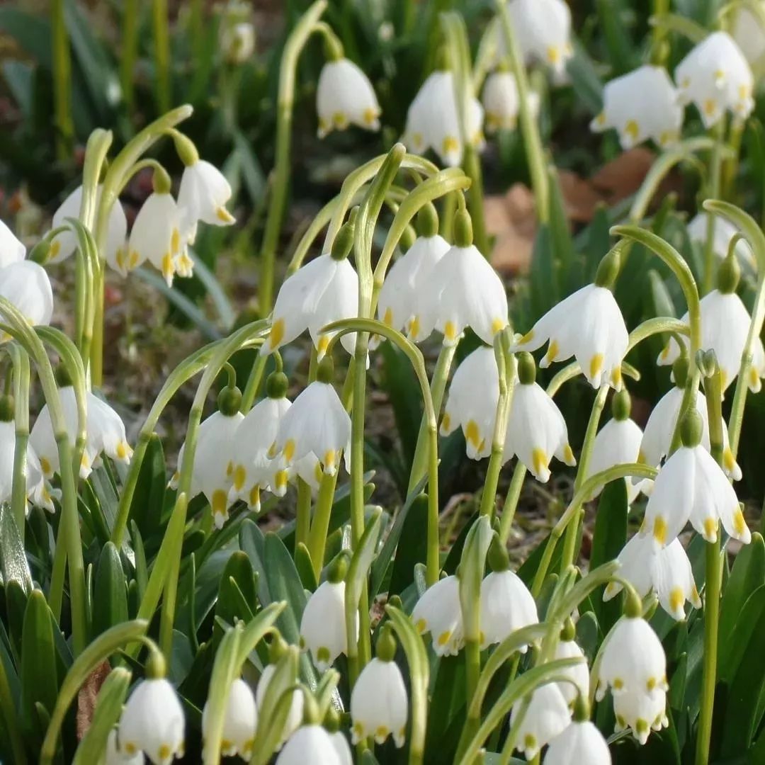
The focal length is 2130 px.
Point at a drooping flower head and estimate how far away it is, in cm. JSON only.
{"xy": [585, 329], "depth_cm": 51.2}
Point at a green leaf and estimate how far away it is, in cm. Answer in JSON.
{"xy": [608, 546], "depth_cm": 57.8}
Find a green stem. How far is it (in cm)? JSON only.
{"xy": [438, 401], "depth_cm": 55.0}
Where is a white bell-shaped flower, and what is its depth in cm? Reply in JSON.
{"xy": [215, 456], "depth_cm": 54.6}
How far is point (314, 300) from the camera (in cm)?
51.6
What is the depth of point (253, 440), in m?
0.53
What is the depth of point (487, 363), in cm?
53.0
